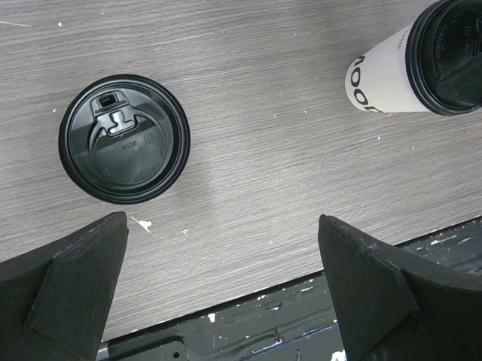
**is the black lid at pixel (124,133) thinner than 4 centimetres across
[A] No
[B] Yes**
A

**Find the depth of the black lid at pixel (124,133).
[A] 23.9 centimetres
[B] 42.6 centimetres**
A

